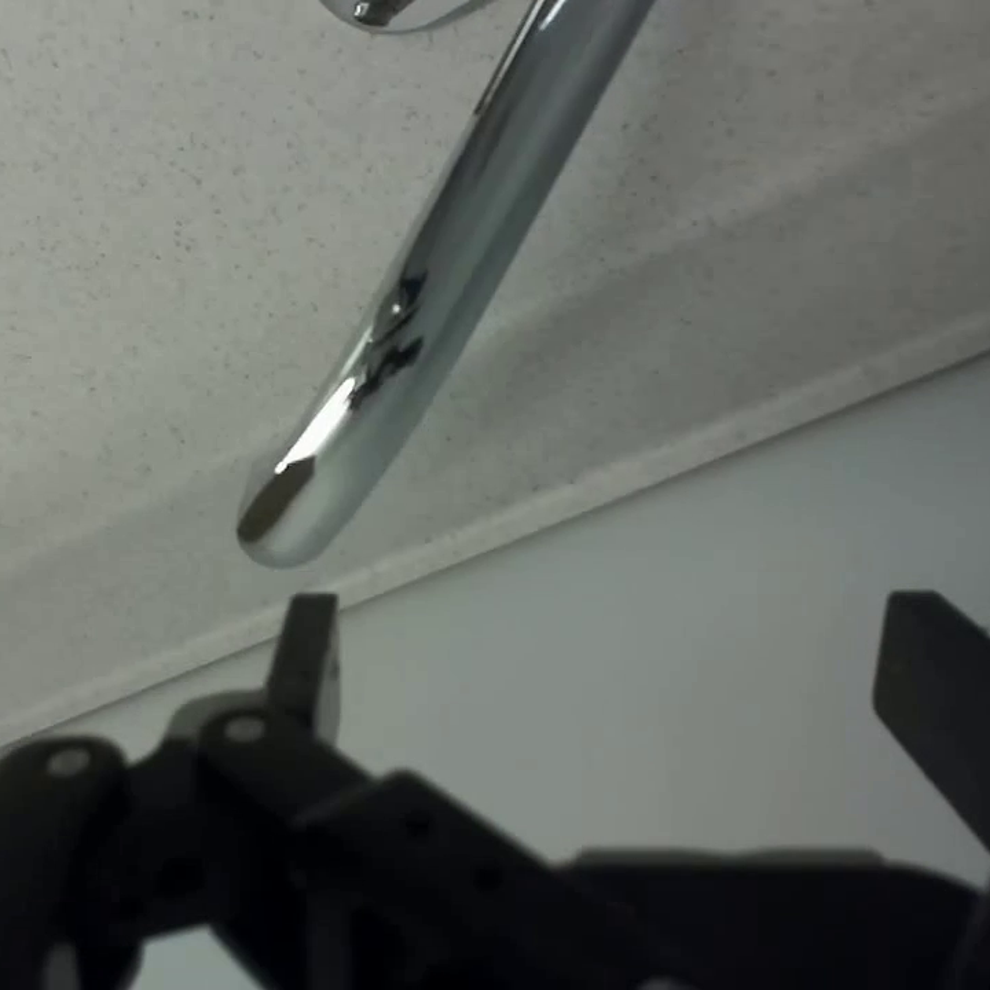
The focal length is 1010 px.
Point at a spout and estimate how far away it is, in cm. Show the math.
Position in the image: (406, 329)
Edges: (403, 250), (490, 301)
Span in pixels = √((490 − 403)² + (301 − 250)²) = 101 px
Actual span ≈ 2.4 cm
Distance from the camera = focal length × actual span / span in pixels = 1010 × 2.4 / 101 = 24.0 cm
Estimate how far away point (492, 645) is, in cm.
30.0
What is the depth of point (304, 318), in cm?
38.6
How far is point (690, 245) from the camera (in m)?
0.356
